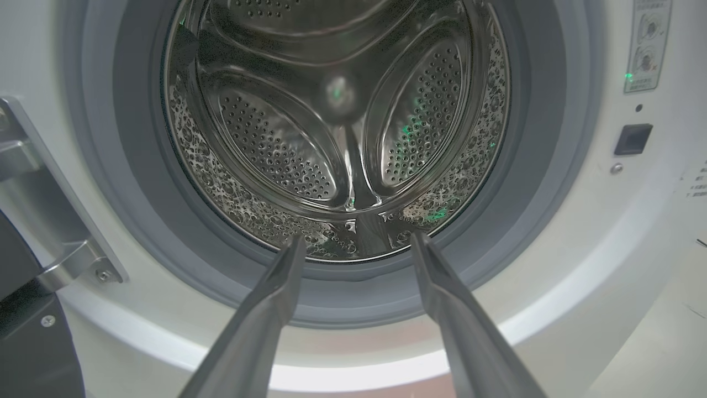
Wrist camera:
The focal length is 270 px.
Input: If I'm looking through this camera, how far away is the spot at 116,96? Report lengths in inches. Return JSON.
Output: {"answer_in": 5.3}
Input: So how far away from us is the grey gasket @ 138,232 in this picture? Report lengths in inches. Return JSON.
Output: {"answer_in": 6.7}
